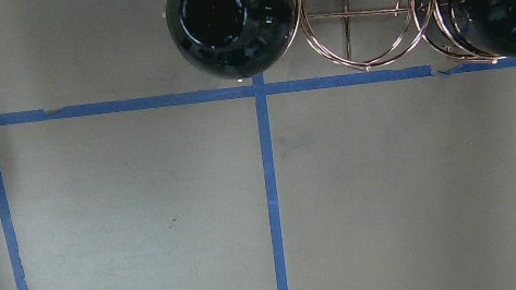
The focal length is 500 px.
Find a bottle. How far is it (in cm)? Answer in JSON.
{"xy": [231, 8], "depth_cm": 18.8}
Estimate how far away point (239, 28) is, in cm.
19.0
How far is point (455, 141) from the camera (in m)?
0.461
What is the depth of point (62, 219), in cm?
46.3
